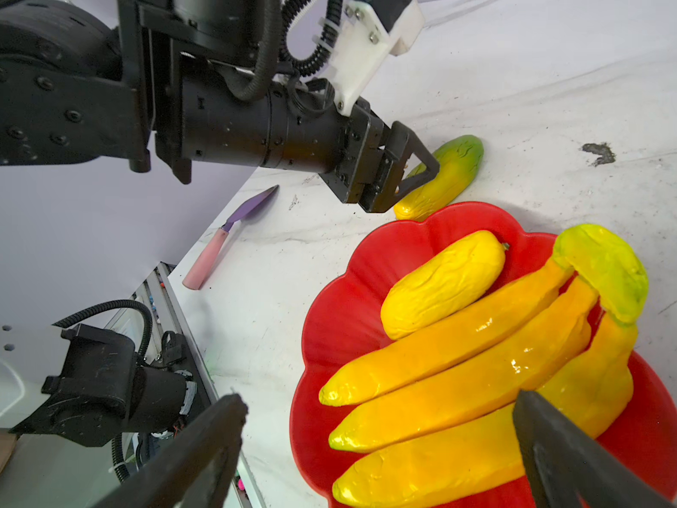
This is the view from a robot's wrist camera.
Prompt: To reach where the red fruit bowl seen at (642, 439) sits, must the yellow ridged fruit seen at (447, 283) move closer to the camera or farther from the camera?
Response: Closer

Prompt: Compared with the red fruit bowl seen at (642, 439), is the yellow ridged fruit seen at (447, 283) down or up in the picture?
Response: Up

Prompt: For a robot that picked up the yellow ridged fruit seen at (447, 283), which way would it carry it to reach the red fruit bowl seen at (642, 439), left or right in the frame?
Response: Right

